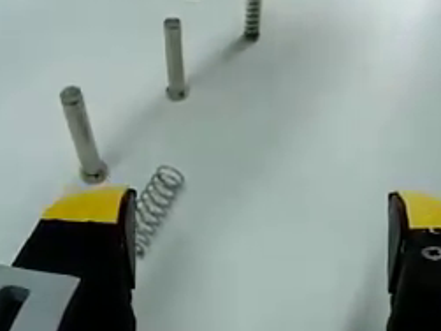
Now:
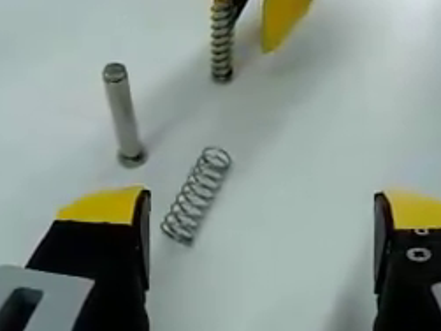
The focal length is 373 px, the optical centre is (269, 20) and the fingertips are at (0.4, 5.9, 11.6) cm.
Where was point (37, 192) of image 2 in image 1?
[12, 204]
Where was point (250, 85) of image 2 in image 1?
[208, 104]
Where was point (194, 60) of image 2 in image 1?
[154, 80]
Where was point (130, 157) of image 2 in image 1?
[92, 174]
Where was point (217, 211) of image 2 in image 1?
[169, 227]
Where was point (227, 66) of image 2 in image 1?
[183, 81]
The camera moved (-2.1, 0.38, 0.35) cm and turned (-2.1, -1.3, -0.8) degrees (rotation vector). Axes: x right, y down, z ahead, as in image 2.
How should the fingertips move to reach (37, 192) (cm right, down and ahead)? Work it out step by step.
In image 1: (12, 204)
Lens distortion: too large to triangulate
Depth by eye ≈ 14.7 cm
Right of the camera ≈ -11.7 cm
Down from the camera ≈ 8.7 cm
Offset = (right, down, depth) - fingertips = (-11.7, 8.7, 14.7) - (0.4, 5.9, 11.6) = (-12.1, 2.8, 3.1) cm
If I closed now, would that point be between the fingertips? no
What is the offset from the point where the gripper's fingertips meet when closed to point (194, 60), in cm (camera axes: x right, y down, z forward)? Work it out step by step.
In image 1: (154, 80)
Lens distortion: too large to triangulate
Depth by eye ≈ 27.0 cm
Right of the camera ≈ -5.6 cm
Down from the camera ≈ 2.9 cm
Offset = (right, down, depth) - fingertips = (-5.6, 2.9, 27.0) - (0.4, 5.9, 11.6) = (-6.0, -3.0, 15.4) cm
If I closed now, would that point be between the fingertips? no
